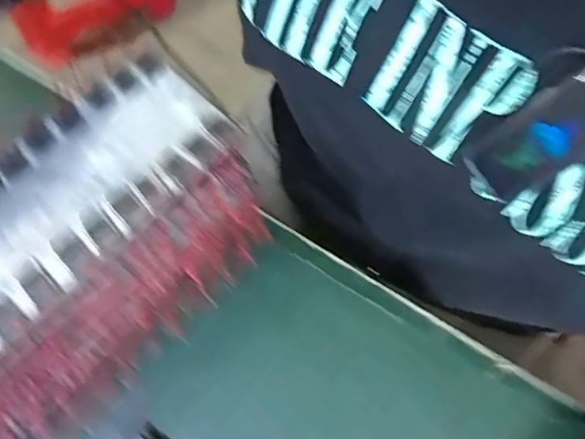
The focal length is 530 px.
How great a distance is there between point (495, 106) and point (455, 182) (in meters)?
0.043

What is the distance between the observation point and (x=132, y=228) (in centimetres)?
27.0

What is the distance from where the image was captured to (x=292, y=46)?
23.6 cm

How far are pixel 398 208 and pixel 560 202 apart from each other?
0.108 m

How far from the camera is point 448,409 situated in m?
0.323

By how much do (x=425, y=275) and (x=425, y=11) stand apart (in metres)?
0.198

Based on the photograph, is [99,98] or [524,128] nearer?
[524,128]

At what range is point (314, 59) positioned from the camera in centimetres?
23.6

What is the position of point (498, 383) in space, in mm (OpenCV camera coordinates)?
(123, 96, 319)

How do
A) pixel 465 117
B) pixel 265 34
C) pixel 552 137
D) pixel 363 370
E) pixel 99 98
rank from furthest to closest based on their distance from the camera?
pixel 363 370
pixel 99 98
pixel 265 34
pixel 465 117
pixel 552 137

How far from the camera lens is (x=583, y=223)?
0.199m

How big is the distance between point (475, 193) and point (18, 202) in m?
0.220

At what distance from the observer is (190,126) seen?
0.284m

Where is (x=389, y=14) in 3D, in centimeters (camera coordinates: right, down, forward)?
(3.9, -8.3, 20.4)

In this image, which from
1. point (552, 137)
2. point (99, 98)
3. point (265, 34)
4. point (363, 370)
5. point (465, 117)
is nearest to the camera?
point (552, 137)

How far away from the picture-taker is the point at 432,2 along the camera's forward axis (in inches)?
7.51

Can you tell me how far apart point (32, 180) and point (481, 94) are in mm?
221

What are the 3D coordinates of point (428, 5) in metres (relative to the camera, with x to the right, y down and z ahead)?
(0.052, -0.083, 0.192)

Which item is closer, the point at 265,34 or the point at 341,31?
the point at 341,31

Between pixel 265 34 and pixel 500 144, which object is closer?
pixel 500 144

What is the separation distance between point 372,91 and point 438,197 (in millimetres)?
63

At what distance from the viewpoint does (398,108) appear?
227 mm

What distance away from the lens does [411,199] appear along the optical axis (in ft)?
0.913
